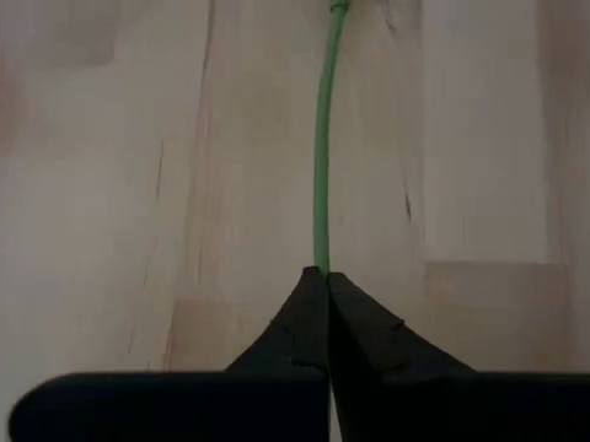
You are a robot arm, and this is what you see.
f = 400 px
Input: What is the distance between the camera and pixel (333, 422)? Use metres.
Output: 0.134
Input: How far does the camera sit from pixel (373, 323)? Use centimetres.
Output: 7.5
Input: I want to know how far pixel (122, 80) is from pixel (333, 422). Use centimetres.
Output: 16.9
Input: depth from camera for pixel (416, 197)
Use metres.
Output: 0.146
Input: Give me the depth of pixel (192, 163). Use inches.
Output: 6.5
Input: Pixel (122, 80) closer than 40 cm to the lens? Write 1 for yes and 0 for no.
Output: 1
